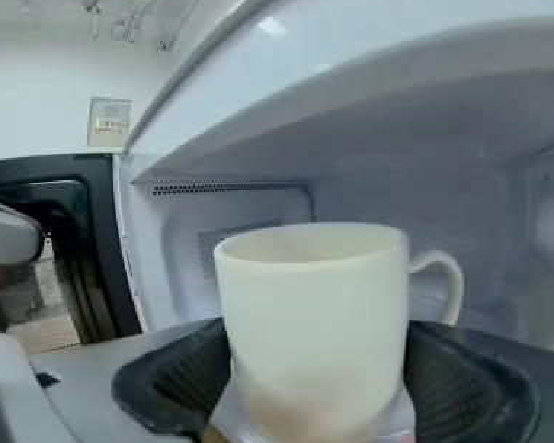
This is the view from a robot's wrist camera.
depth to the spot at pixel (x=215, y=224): 252 millimetres.
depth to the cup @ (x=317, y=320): 55 millimetres.
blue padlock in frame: Nope.
